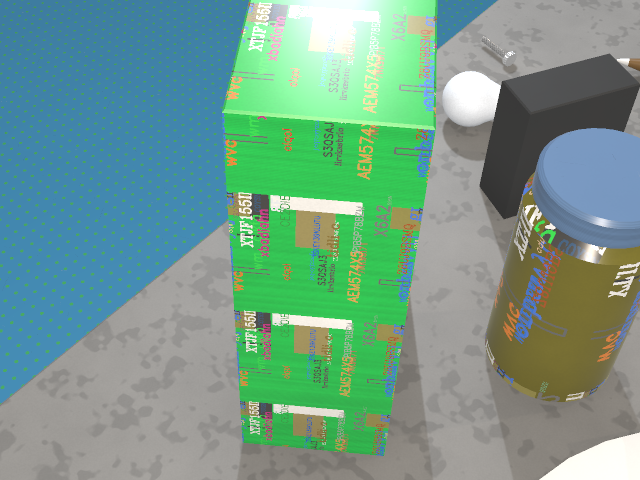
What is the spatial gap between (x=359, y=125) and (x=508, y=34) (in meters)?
0.390

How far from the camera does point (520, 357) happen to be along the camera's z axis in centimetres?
42.8

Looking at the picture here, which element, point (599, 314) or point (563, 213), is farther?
point (599, 314)

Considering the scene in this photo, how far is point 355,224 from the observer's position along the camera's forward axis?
31.4 cm

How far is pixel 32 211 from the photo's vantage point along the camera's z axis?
146.5cm

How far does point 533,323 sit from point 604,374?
0.054 m

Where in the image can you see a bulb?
[470,99]

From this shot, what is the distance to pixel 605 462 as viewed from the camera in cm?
41.0

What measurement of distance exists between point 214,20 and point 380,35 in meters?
1.556

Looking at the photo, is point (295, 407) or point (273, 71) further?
point (295, 407)

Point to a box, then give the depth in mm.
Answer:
(326, 211), 311 mm

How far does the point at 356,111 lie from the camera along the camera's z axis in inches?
11.19

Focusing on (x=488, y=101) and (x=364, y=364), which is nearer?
(x=364, y=364)

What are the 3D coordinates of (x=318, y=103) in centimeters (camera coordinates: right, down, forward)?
(0.0, -4.1, 28.6)

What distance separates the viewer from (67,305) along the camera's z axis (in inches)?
53.01

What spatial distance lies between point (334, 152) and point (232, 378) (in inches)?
7.50

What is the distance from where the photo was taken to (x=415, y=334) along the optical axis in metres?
0.471

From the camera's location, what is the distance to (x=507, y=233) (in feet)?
1.701

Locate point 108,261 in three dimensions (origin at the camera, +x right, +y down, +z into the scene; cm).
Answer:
(-31.2, 3.2, 140.3)
